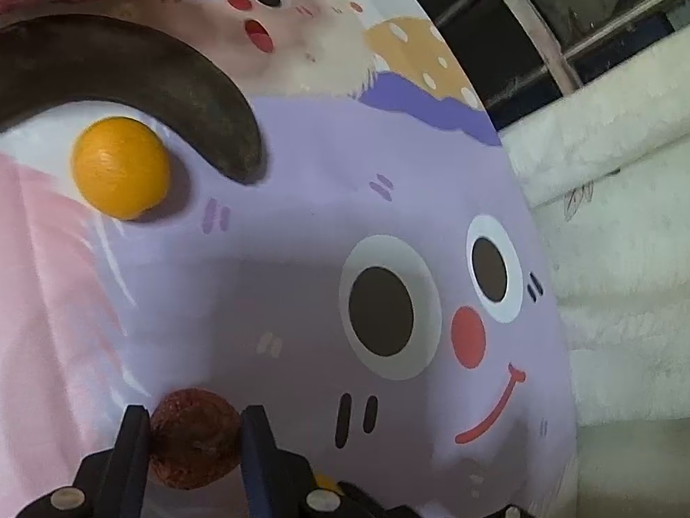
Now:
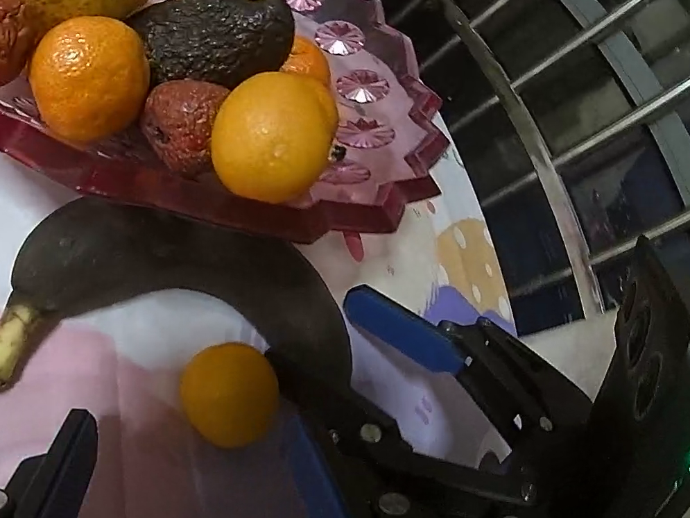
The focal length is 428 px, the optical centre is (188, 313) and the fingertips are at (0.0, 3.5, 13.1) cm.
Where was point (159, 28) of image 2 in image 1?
out of view
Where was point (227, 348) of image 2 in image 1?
[105, 122]
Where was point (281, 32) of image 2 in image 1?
out of view
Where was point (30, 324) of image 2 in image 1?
out of view
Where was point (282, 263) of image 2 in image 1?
[149, 44]
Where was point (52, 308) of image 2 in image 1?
out of view
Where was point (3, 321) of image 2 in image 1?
out of view
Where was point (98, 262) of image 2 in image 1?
out of view
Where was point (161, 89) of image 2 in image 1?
out of view
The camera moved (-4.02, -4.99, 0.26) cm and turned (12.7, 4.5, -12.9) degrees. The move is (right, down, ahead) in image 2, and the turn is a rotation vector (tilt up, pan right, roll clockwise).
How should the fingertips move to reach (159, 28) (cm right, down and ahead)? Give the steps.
In image 1: out of view, so can't triangulate
Depth by eye ≈ 11.9 cm
Right of the camera ≈ -0.9 cm
Down from the camera ≈ -9.4 cm
From the fingertips = (right, down, depth) - fingertips = (-0.9, -9.4, 11.9) - (0.0, 3.5, 13.1) = (-0.9, -12.9, -1.2) cm
Would the fingertips close on that exact spot? no
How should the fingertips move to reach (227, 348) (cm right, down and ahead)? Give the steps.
In image 1: (105, 122)
Lens distortion: too large to triangulate
Depth by eye ≈ 13.5 cm
Right of the camera = (x - centre x) × depth / focal length = (227 - 188) × 13.5 / 428 = 1.2 cm
Down from the camera = (y - centre y) × depth / focal length = (348 - 313) × 13.5 / 428 = 1.1 cm
From the fingertips = (right, down, depth) - fingertips = (1.2, 1.1, 13.5) - (0.0, 3.5, 13.1) = (1.2, -2.4, 0.4) cm
Would the fingertips close on that exact spot? no
